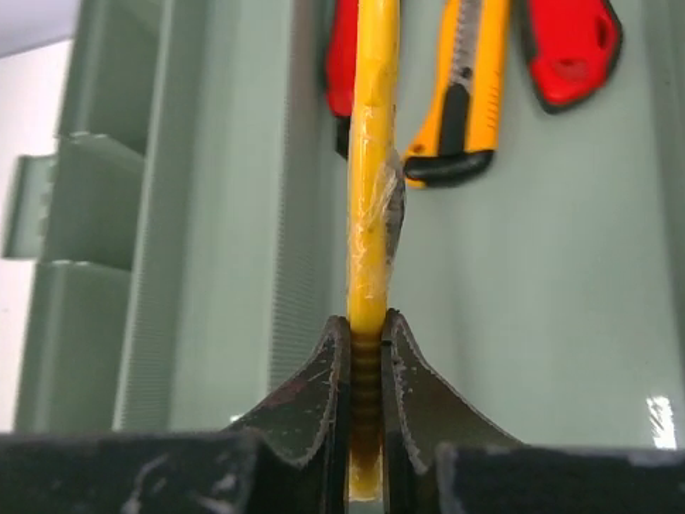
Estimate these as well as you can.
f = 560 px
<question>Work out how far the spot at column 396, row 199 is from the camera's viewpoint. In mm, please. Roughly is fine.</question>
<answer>Roughly 125 mm.</answer>
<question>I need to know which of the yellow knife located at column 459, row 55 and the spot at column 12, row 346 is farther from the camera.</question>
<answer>The spot at column 12, row 346.</answer>
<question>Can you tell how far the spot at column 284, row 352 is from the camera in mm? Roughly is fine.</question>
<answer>Roughly 221 mm.</answer>
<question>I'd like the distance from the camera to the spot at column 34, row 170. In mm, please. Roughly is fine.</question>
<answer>Roughly 470 mm.</answer>
